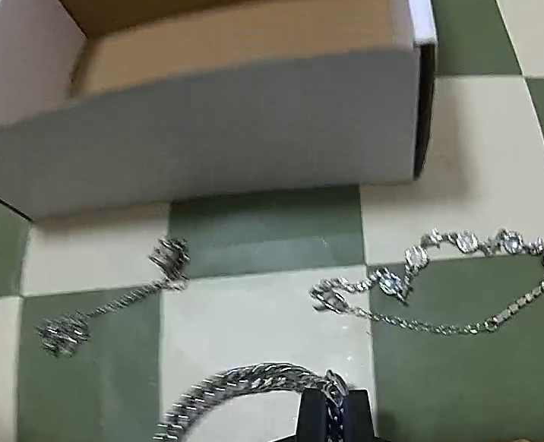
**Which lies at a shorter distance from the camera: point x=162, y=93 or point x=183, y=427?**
point x=162, y=93

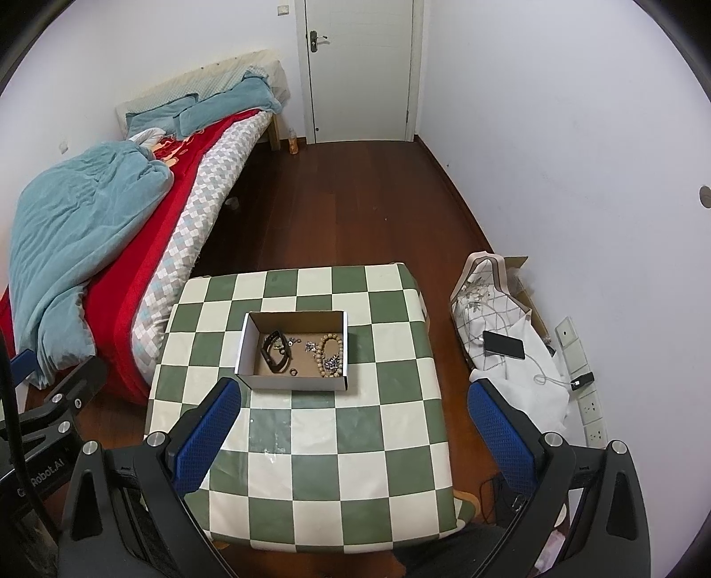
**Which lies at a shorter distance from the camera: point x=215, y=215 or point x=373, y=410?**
point x=373, y=410

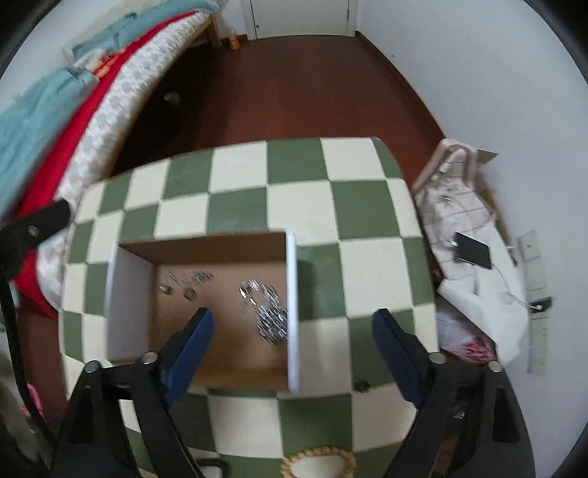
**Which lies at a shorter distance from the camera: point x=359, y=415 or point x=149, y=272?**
point x=359, y=415

